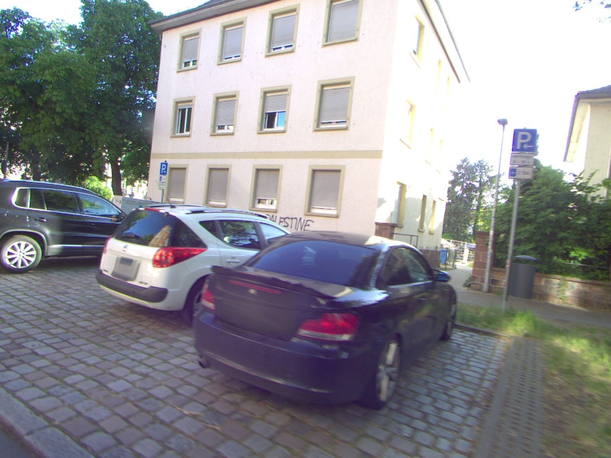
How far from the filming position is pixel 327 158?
44.7ft

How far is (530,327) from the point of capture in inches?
242

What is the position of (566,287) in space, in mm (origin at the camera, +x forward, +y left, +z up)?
(9425, -6737, -1453)

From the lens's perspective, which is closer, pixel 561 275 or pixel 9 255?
pixel 9 255

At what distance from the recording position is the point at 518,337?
18.4 ft

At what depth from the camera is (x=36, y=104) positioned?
19.1m

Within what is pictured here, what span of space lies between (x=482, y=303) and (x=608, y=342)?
9.96ft

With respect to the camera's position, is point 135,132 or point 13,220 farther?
point 135,132

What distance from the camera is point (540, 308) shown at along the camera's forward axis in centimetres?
876

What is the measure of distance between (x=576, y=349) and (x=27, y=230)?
30.2 ft

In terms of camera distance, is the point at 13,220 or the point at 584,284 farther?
the point at 584,284

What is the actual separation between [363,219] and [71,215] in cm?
830

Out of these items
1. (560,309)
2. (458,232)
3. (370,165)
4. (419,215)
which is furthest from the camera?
(458,232)

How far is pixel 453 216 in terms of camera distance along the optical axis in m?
57.8

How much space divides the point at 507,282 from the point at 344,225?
5362mm

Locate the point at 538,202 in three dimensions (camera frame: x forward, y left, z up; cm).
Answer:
(997, -631, 70)

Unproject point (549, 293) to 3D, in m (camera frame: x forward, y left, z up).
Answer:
(9.61, -6.41, -1.63)

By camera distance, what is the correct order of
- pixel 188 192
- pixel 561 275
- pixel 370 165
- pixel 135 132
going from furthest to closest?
pixel 135 132
pixel 188 192
pixel 370 165
pixel 561 275

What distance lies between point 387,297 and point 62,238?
23.2 ft

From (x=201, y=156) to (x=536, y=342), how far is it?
49.4ft

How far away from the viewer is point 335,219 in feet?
43.6

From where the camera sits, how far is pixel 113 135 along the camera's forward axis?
62.2 ft

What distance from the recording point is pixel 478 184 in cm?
5960
